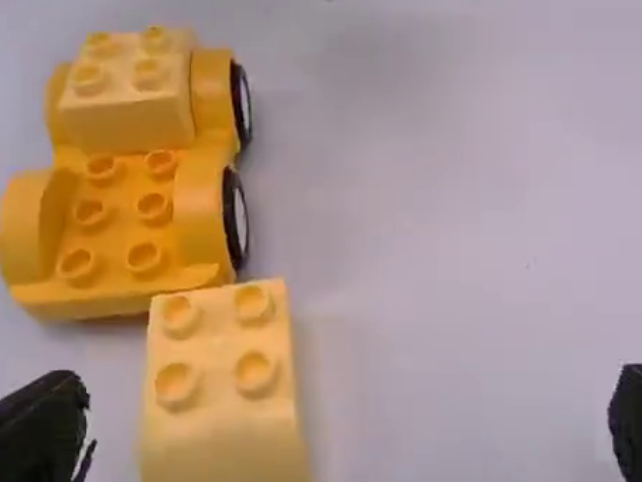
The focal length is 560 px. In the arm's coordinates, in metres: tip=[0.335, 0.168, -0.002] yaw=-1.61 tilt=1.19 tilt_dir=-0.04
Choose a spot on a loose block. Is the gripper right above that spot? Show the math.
Loose block: at (226, 430)
Where the gripper would land: (356, 470)
Error right in the image ≈ -0.026 m
Error up in the image ≈ 0.003 m
Image right, in the arm's axes = (cos(yaw), sin(yaw)) = (cos(-1.61), sin(-1.61)) = (-0.039, -0.999)
Image up, in the arm's axes = (-sin(yaw), cos(yaw)) = (0.999, -0.039)
Move = error right × image right + error up × image up = -0.026 × (-0.039, -0.999) + 0.003 × (0.999, -0.039) = (0.004, 0.026) m
Goal = tip + move = (0.335, 0.168) + (0.004, 0.026) = (0.339, 0.194) m
Distance to move = √(0.004² + 0.026²) = 0.026 m
Lined up (within 0.02 m)? 0.026 ≥ 0.02, so no
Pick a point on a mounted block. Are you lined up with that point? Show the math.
Mounted block: at (127, 108)
Where the gripper would land: (356, 470)
Error right in the image ≈ -0.061 m
Error up in the image ≈ 0.083 m
Image right, in the arm's axes = (cos(yaw), sin(yaw)) = (cos(-1.61), sin(-1.61)) = (-0.039, -0.999)
Image up, in the arm's axes = (-sin(yaw), cos(yaw)) = (0.999, -0.039)
Move = error right × image right + error up × image up = -0.061 × (-0.039, -0.999) + 0.083 × (0.999, -0.039) = (0.085, 0.058) m
Goal = tip + move = (0.335, 0.168) + (0.085, 0.058) = (0.420, 0.226) m
Distance to move = √(0.085² + 0.058²) = 0.103 m
Lined up (within 0.02 m)? 0.103 ≥ 0.02, so no
